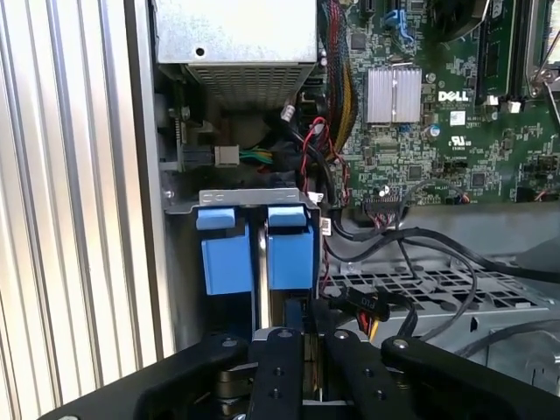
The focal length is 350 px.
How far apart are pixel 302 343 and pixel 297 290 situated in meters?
0.061

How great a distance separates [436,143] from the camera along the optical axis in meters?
0.294

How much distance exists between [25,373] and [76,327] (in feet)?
0.223

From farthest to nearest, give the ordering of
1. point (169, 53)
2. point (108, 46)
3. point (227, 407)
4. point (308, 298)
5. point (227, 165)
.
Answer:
point (108, 46), point (227, 165), point (308, 298), point (169, 53), point (227, 407)

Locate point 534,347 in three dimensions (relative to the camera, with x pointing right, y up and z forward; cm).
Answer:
(14.6, -7.7, 19.7)

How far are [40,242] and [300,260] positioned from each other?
271 mm

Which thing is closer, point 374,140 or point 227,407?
point 227,407

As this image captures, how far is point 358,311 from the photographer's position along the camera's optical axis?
0.536 feet

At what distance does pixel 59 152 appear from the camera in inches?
11.69

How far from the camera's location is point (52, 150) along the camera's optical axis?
296 mm

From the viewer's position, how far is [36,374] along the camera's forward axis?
1.085 feet

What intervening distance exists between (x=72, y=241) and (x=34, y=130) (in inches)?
3.93

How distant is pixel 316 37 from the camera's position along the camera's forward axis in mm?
136

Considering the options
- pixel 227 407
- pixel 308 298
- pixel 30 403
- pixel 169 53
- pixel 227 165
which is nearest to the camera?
pixel 227 407

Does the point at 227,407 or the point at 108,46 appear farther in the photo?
the point at 108,46

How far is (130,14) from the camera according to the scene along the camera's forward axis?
0.126 meters

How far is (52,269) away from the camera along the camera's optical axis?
314 millimetres

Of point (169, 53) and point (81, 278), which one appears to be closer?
point (169, 53)

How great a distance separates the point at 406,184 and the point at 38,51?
1.074 ft

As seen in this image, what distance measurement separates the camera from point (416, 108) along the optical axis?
0.928ft

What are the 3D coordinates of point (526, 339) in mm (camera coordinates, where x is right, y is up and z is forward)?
(147, -75, 204)

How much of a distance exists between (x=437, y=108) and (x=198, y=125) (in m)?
0.211

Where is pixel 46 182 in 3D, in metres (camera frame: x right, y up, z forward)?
(-0.205, 0.028, 0.300)
